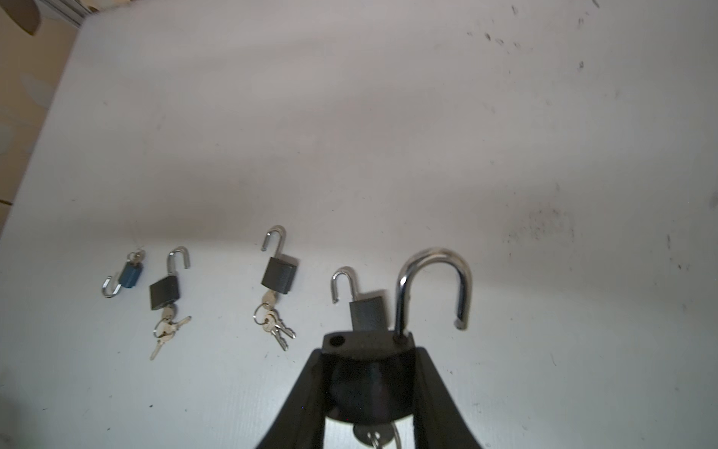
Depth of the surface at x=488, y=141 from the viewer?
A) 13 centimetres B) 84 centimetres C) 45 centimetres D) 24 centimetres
D
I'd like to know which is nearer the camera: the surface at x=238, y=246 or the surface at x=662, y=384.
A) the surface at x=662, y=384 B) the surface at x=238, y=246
A
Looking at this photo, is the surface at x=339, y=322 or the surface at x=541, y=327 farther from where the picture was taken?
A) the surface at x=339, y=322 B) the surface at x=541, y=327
A
